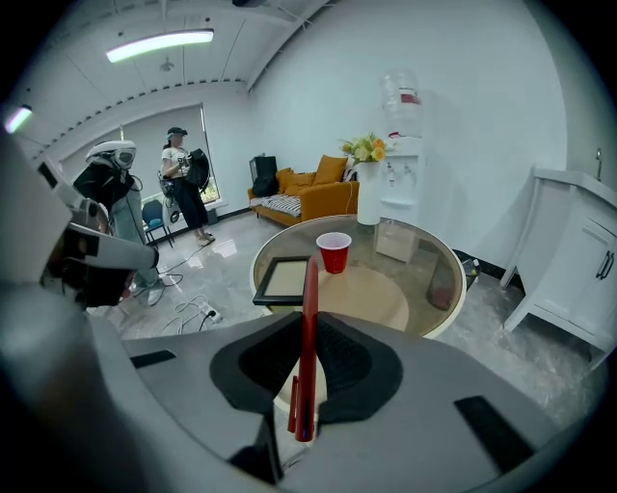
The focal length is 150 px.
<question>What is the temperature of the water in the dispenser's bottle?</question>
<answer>The photo cannot show that.</answer>
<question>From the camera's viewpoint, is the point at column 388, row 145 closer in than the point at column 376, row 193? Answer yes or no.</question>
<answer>No</answer>
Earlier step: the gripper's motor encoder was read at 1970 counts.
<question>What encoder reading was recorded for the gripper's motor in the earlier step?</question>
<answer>The recorded encoder reading was 1970 counts.</answer>
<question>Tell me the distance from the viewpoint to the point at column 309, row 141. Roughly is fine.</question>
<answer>1625 mm</answer>
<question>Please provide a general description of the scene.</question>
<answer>A gripper with dark fingertips is in the foreground of a bright room with pale walls and a shiny grey floor. Beyond it are a round table with several items, a sofa, a water dispenser and a white cabinet. A person wearing a dark cap stands in the background on the left, near some robotic equipment.</answer>
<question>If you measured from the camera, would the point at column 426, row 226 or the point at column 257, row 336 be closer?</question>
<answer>The point at column 257, row 336</answer>
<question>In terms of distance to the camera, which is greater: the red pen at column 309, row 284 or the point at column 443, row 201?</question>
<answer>The point at column 443, row 201</answer>
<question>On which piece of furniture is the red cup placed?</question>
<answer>The red cup is on the round table.</answer>
